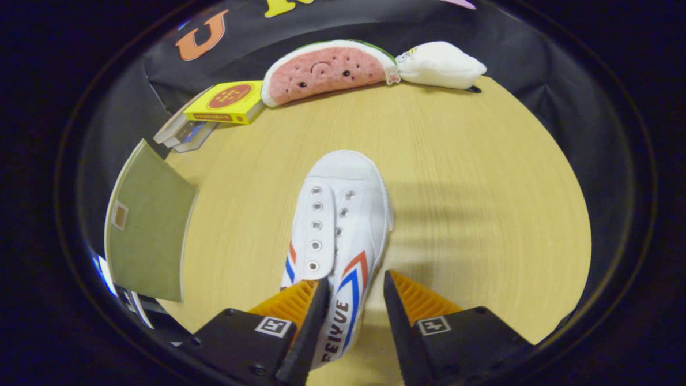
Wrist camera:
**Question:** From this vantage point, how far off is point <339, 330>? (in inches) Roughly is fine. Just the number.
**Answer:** 4

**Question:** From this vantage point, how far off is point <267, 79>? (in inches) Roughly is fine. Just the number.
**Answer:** 12

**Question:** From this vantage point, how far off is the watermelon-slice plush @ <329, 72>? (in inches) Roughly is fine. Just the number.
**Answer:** 12

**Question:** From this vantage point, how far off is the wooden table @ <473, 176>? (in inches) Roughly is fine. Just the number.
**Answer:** 7

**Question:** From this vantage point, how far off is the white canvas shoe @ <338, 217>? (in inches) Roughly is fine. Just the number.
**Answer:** 6

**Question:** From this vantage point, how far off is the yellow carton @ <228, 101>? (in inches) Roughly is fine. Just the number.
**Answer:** 14

